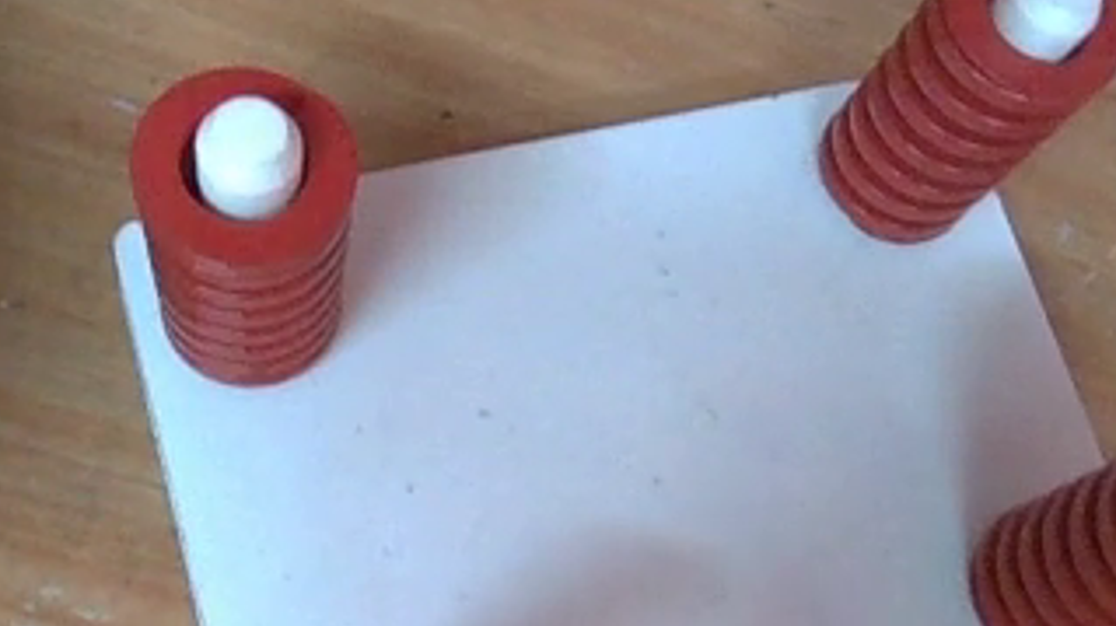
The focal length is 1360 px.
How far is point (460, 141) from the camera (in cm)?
25.7
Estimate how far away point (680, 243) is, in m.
0.242
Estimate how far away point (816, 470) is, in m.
0.234
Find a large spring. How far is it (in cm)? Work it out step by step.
Position in the image: (953, 99)
Edges: (909, 23), (1031, 153)
Apparent span = √((1031 − 909)² + (153 − 23)²) = 178 px
Real span ≈ 2.8 cm
Distance = focal length × real span / apparent span = 1360 × 2.8 / 178 = 21.4 cm
